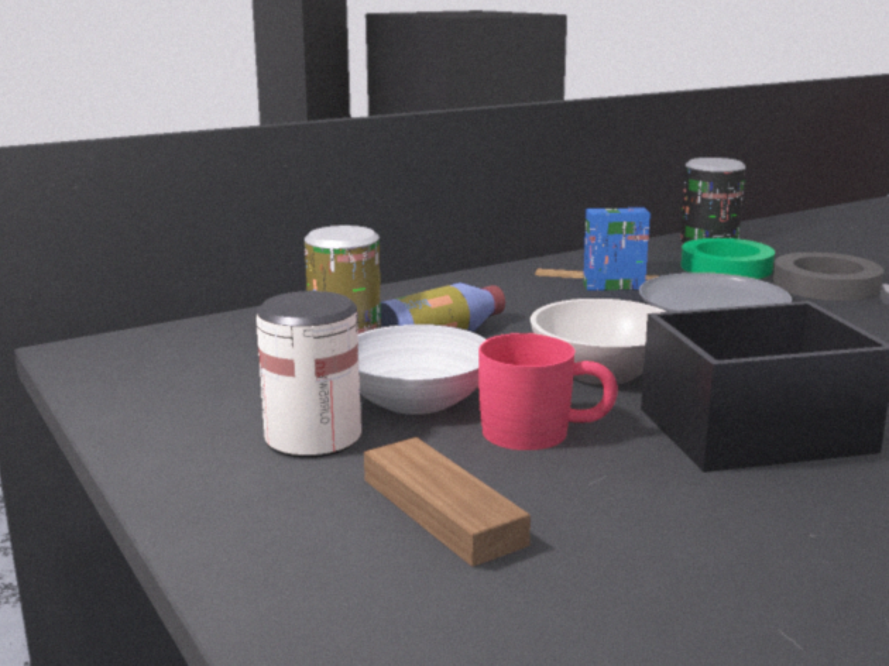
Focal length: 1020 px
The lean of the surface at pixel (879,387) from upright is 0°.
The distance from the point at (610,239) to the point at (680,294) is 10 centimetres.
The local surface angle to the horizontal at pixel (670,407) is 90°.
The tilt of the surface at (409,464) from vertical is 90°.
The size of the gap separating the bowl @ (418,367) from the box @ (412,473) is 6 centimetres.
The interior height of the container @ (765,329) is 8 centimetres.
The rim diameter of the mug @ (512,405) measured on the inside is 7 centimetres.
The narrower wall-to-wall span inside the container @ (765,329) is 10 centimetres.
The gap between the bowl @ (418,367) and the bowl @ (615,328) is 5 centimetres.
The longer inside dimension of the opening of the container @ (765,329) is 13 centimetres.
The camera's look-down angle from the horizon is 19°.
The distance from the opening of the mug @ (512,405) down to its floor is 7 centimetres.
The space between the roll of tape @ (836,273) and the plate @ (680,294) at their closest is 3 centimetres.
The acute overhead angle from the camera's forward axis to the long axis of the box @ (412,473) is 33°.
